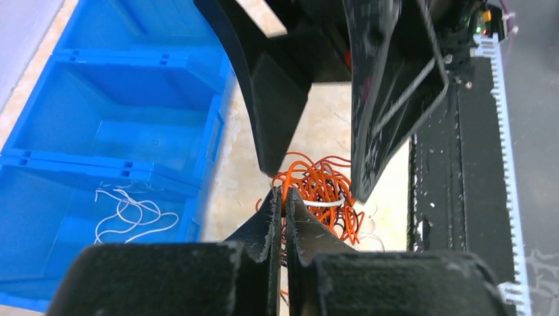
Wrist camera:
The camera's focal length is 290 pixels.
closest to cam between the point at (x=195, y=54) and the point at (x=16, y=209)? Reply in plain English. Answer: the point at (x=16, y=209)
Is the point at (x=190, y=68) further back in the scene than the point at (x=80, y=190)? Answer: no
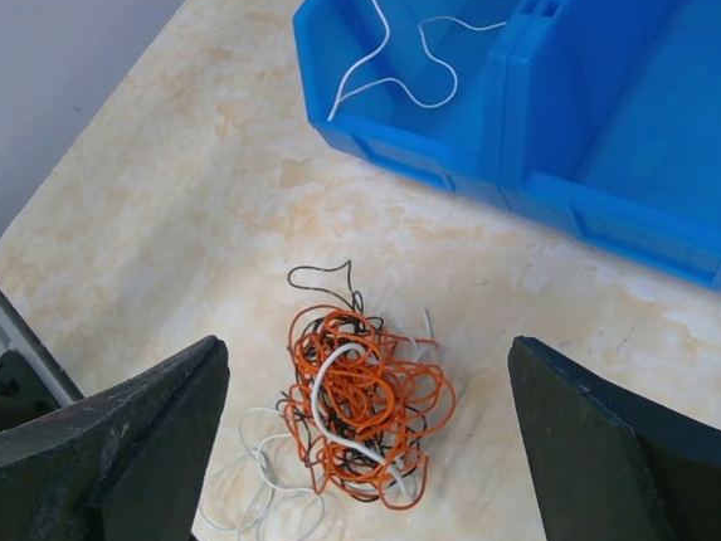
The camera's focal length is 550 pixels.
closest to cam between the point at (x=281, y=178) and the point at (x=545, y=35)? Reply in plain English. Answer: the point at (x=545, y=35)
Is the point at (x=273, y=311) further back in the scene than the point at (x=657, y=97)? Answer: yes
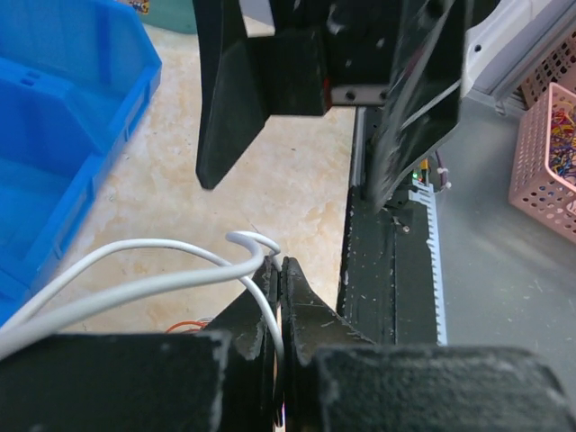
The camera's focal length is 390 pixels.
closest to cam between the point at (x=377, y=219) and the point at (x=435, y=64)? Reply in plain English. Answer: the point at (x=435, y=64)
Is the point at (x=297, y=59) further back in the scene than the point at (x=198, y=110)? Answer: no
